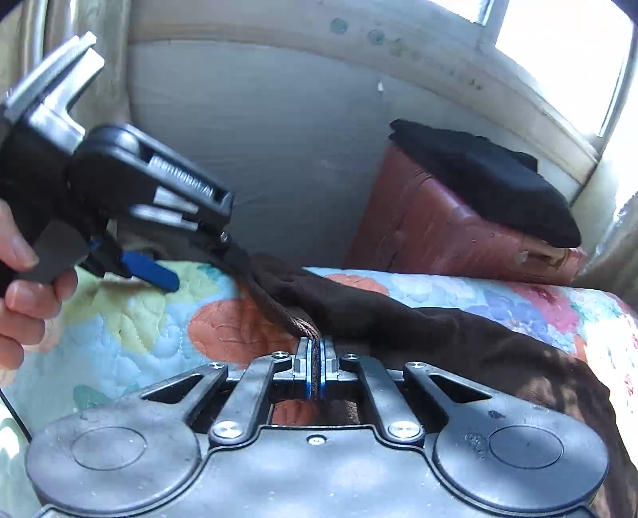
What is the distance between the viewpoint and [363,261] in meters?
0.57

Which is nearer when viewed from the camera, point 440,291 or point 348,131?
point 440,291

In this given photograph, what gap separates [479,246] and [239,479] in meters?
0.39

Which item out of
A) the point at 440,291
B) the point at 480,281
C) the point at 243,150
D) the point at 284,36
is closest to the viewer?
the point at 440,291

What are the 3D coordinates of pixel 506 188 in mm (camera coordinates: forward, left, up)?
(310, -241, 112)

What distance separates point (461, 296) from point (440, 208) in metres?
0.13

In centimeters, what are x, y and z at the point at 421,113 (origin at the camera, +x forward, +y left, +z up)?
(50.3, -21.1, 32.6)

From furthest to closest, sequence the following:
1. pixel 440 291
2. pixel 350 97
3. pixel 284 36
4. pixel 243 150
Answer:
1. pixel 243 150
2. pixel 350 97
3. pixel 284 36
4. pixel 440 291

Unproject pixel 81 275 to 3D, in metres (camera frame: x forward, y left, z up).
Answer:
(0.206, 0.210, 0.001)

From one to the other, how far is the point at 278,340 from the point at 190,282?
0.10 metres

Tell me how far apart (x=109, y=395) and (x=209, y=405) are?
0.15 meters

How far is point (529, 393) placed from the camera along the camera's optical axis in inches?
8.05

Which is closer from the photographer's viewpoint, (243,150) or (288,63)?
(288,63)

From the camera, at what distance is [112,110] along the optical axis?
1.103ft

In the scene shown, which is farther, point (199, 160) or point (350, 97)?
point (199, 160)

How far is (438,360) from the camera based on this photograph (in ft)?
0.65

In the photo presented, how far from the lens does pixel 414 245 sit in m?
0.41

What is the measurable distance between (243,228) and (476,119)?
22.83 inches

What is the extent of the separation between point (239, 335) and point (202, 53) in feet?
1.58

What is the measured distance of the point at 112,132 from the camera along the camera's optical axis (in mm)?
103

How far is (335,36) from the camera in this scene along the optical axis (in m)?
0.39

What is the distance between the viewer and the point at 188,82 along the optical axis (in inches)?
16.14

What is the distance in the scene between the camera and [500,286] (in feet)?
1.10
